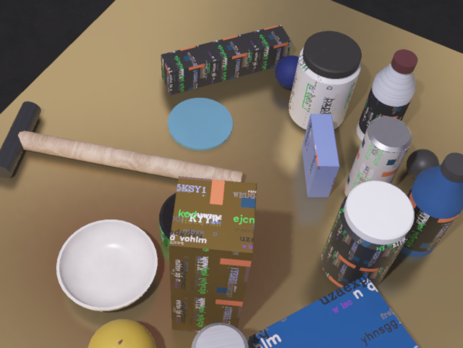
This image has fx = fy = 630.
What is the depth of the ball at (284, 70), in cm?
90.3
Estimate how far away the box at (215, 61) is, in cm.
93.1
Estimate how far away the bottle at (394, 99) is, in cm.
80.3
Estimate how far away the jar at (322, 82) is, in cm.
83.2
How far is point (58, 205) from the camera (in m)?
0.799
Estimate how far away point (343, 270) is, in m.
0.722
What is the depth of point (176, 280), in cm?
60.5
